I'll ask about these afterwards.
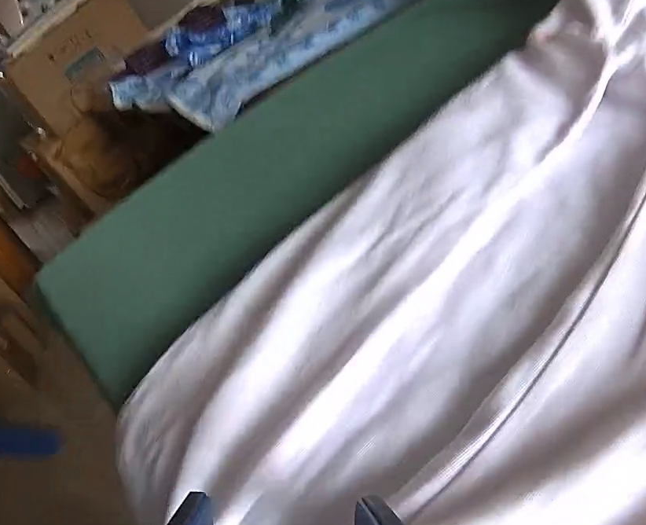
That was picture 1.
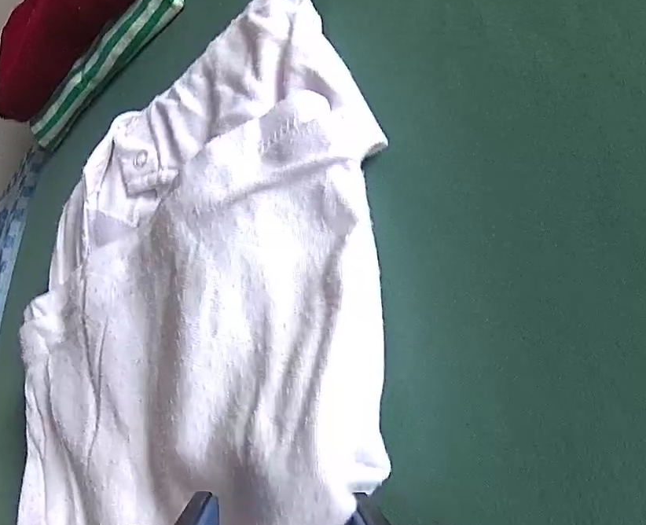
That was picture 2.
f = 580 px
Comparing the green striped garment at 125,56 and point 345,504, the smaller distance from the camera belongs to point 345,504.
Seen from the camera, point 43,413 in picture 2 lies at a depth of 29 cm.
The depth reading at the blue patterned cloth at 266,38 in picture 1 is 86 cm.
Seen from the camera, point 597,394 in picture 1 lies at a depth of 17 cm.
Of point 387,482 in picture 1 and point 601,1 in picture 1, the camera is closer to point 387,482 in picture 1.
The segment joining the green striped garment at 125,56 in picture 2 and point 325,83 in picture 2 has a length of 37 cm.
